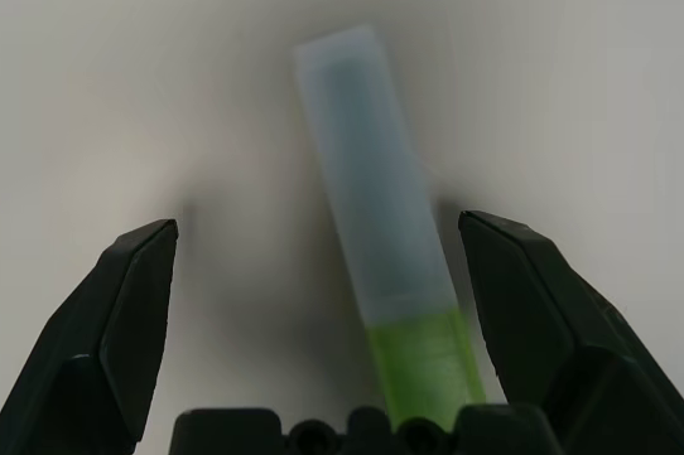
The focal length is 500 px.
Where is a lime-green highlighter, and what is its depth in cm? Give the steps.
Position in the image: (385, 259)
Edge pixels: (340, 245), (434, 219)
Size in the image = sqrt((434 - 340)**2 + (245 - 219)**2) = 98 px
Physical size ~ 2.6 cm
Distance = focal length * physical size / size in the image = 500 * 2.6 / 98 = 13.3 cm
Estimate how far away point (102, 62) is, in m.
0.147
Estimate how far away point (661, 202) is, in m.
0.124
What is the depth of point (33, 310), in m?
0.152
